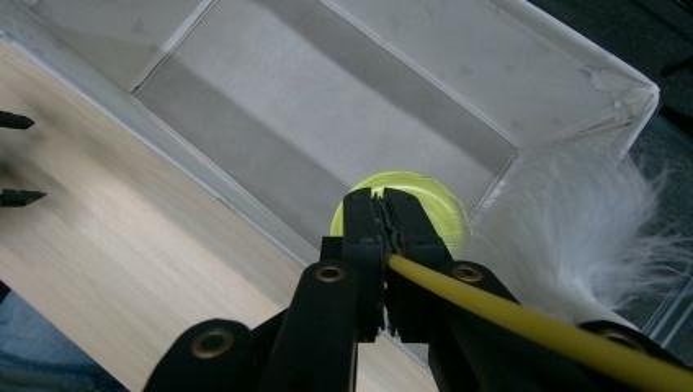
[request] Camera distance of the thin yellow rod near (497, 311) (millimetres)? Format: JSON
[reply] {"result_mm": 60}
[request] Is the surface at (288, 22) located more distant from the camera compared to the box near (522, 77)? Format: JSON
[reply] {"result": true}
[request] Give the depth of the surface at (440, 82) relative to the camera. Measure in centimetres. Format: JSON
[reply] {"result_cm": 46.2}
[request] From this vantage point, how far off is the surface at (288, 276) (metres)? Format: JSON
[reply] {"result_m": 0.447}
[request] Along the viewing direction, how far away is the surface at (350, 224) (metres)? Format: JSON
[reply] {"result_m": 0.096}
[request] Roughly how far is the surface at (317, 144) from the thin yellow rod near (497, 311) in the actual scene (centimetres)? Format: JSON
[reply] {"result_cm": 41.2}
